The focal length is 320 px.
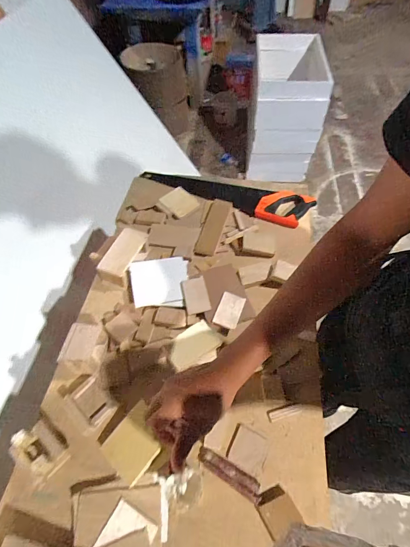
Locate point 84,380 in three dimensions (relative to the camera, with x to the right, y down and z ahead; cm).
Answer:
(-24.3, 21.4, 65.5)

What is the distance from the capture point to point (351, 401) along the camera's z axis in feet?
1.448

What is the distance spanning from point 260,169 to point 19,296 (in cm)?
143.3

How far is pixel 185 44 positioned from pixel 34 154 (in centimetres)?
165.1

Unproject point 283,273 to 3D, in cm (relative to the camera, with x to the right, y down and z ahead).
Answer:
(18.0, -0.2, 72.7)

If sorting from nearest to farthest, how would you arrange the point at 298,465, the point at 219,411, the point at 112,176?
the point at 219,411, the point at 298,465, the point at 112,176

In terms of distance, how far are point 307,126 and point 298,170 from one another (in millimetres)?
305

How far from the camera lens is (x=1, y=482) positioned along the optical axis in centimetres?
82.0

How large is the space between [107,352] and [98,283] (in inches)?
7.73

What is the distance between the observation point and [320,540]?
229mm

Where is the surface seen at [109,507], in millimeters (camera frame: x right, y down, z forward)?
(-148, 362, 512)

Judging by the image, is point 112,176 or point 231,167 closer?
point 112,176

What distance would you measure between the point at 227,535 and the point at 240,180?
68.34 inches

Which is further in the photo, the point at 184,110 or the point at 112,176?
the point at 184,110

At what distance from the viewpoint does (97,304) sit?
75.0 cm

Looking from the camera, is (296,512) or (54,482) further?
(54,482)

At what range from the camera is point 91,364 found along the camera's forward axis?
642 millimetres

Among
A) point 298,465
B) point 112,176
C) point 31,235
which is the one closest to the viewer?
point 298,465

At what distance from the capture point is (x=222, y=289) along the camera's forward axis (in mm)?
719

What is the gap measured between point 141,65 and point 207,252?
70.93 inches

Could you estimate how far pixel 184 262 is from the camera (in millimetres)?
783

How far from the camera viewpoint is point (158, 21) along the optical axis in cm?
213.4

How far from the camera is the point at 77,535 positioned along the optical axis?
48.9cm
